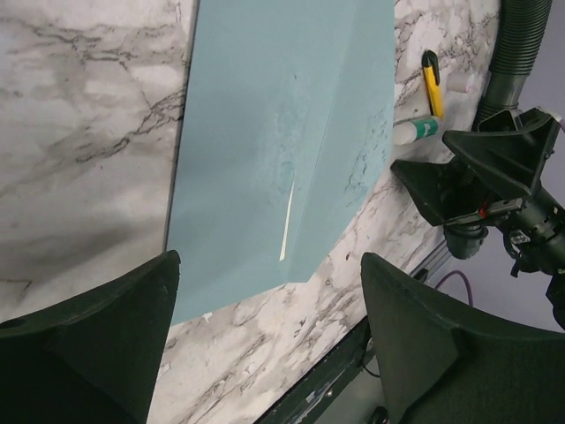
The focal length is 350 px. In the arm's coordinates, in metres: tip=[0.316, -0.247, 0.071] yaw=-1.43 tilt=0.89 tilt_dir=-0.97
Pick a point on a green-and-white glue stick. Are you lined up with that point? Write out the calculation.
Green-and-white glue stick: pixel (409, 132)
Where the gripper would land, going straight down: (194, 217)
Offset right in the picture: about 0.230 m
Offset up in the picture: about -0.001 m
Picture right, in the arm's axes = (cos(yaw), sin(yaw)) = (cos(-1.43), sin(-1.43)) = (0.140, -0.990)
Picture up, in the arm's axes = (-sin(yaw), cos(yaw)) = (0.990, 0.140)
Move = offset right * picture right + offset up * picture up = 0.230 * (0.140, -0.990) + (-0.001) * (0.990, 0.140) = (0.031, -0.228) m
New position = tip + move = (0.316, -0.247) + (0.031, -0.228) = (0.347, -0.475) m
Distance to move = sqrt(0.031^2 + (-0.228)^2) = 0.230 m
Lined up (within 0.02 m)? 0.230 >= 0.02, so no
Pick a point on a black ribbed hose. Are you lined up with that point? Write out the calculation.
Black ribbed hose: pixel (523, 17)
Where the gripper would land, going straight down: (194, 217)
Offset right in the picture: about 0.433 m
Offset up in the picture: about 0.094 m
Picture right, in the arm's axes = (cos(yaw), sin(yaw)) = (cos(-1.43), sin(-1.43)) = (0.140, -0.990)
Picture up, in the arm's axes = (-sin(yaw), cos(yaw)) = (0.990, 0.140)
Move = offset right * picture right + offset up * picture up = 0.433 * (0.140, -0.990) + 0.094 * (0.990, 0.140) = (0.154, -0.416) m
New position = tip + move = (0.316, -0.247) + (0.154, -0.416) = (0.470, -0.663) m
Distance to move = sqrt(0.154^2 + (-0.416)^2) = 0.444 m
Lined up (within 0.02 m)? 0.444 >= 0.02, so no
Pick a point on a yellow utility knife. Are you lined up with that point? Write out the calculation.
Yellow utility knife: pixel (430, 62)
Where the gripper would land, going straight down: (194, 217)
Offset right in the picture: about 0.248 m
Offset up in the picture: about 0.058 m
Picture right, in the arm's axes = (cos(yaw), sin(yaw)) = (cos(-1.43), sin(-1.43)) = (0.140, -0.990)
Picture up, in the arm's axes = (-sin(yaw), cos(yaw)) = (0.990, 0.140)
Move = offset right * picture right + offset up * picture up = 0.248 * (0.140, -0.990) + 0.058 * (0.990, 0.140) = (0.092, -0.237) m
New position = tip + move = (0.316, -0.247) + (0.092, -0.237) = (0.408, -0.484) m
Distance to move = sqrt(0.092^2 + (-0.237)^2) = 0.254 m
Lined up (within 0.02 m)? 0.254 >= 0.02, so no
